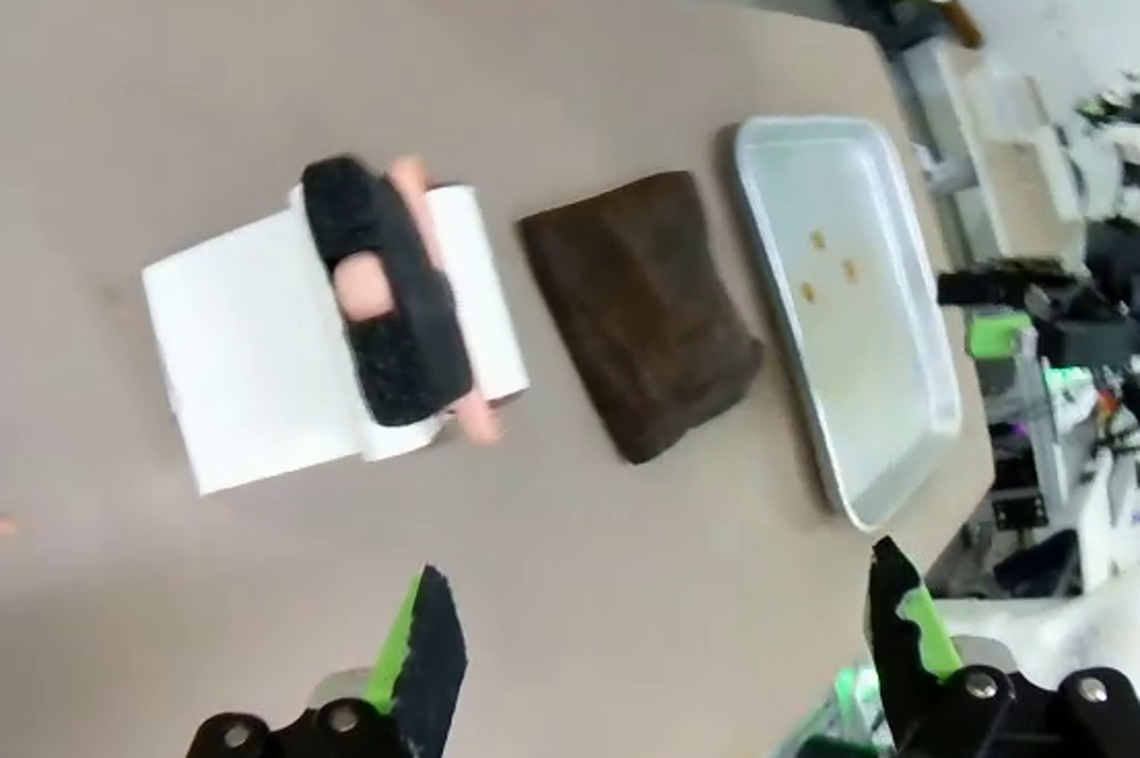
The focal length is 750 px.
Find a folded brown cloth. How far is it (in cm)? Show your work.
Position in the image: (646, 307)
Edge pixels: (600, 193), (695, 428)
Size in pixels = sqrt((695 - 600)^2 + (428 - 193)^2) = 253 px
True size: about 16.5 cm
Depth = focal length * true size / size in pixels = 750 * 16.5 / 253 = 48.9 cm
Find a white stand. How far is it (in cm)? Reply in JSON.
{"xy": [246, 355], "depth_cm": 28.3}
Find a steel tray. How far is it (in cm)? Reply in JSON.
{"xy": [891, 369], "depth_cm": 71.8}
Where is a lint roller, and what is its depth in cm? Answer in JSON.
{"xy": [440, 295], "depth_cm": 23.7}
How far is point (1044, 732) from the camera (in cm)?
7.8
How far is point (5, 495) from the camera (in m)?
0.231
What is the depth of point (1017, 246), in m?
1.801
